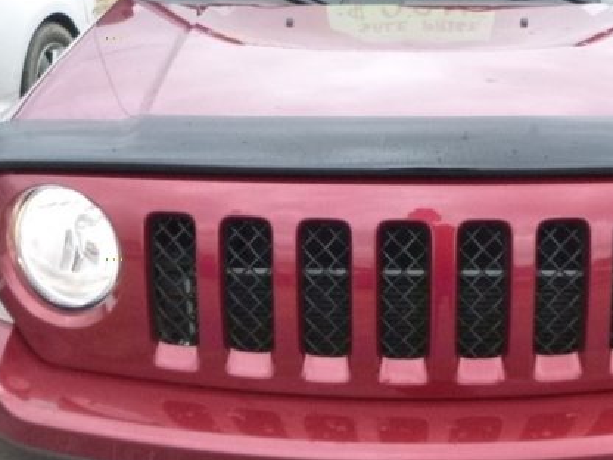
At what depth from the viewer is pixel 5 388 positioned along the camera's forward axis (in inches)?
72.3

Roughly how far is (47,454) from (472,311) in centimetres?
82

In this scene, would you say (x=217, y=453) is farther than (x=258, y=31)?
No

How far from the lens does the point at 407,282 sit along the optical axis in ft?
5.48

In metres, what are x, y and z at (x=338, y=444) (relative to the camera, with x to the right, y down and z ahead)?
(0.06, 0.38, 1.67)

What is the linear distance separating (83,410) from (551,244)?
90 cm

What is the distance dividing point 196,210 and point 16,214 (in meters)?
0.36

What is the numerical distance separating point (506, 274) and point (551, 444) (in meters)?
0.30

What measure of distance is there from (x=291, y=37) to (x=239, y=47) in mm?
139

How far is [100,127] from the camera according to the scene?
1795 millimetres

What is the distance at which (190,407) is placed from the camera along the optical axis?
1.76 metres

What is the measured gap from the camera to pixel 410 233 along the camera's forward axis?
1.66 m

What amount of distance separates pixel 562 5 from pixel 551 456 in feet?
4.43

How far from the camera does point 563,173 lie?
1.60 meters

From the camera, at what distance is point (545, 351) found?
1709mm

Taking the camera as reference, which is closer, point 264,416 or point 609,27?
point 264,416

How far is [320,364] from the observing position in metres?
1.73

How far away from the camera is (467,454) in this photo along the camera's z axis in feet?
5.37

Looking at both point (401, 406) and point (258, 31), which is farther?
point (258, 31)

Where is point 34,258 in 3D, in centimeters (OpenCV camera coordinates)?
(-50, 5, 182)

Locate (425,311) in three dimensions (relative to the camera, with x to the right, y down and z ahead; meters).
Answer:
(0.21, 0.15, 1.68)
